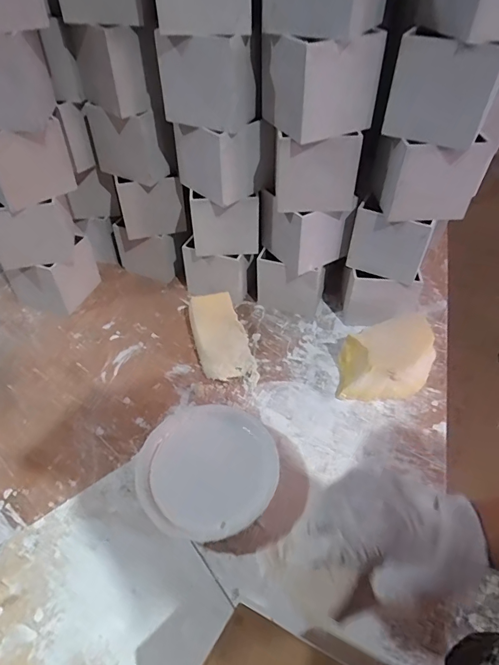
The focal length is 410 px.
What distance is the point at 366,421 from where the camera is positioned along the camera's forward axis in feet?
2.03

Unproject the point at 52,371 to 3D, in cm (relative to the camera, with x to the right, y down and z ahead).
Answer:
(-32.6, 6.5, 68.7)

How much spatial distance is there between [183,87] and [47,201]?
0.917ft

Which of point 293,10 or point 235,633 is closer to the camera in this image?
point 235,633

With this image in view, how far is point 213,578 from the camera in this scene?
47.7 cm

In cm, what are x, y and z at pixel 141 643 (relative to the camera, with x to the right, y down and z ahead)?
(-11.2, 32.3, 43.0)

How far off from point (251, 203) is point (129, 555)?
1.743 feet

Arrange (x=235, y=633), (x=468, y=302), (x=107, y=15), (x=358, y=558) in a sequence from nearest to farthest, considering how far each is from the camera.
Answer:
(x=358, y=558), (x=235, y=633), (x=107, y=15), (x=468, y=302)

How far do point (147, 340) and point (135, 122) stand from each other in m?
0.35

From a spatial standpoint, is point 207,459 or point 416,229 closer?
point 207,459

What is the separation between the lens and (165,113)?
608 mm

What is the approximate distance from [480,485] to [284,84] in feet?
2.90

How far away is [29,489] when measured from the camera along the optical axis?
55.2 cm

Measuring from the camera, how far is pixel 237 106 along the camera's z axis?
0.57 m

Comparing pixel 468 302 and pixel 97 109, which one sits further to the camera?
pixel 468 302

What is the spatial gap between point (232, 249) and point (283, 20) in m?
0.33

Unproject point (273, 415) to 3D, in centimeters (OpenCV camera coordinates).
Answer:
(3.6, 12.6, 63.0)

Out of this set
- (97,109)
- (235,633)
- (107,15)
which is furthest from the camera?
(97,109)

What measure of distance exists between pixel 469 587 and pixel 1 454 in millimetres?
584

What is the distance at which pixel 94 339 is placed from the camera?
2.432ft

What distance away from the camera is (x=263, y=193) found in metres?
0.68

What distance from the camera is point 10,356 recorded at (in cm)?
71.3

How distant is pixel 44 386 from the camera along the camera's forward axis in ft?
2.19
